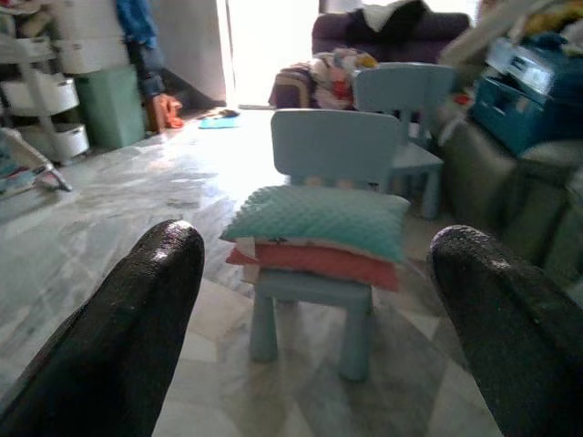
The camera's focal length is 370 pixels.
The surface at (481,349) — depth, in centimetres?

7.8 centimetres.

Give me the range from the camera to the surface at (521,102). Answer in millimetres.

1195 millimetres.

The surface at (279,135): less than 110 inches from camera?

Yes.

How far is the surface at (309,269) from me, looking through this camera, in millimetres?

951 millimetres.

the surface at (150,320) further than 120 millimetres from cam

No.

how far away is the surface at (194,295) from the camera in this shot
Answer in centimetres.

9.5 centimetres.

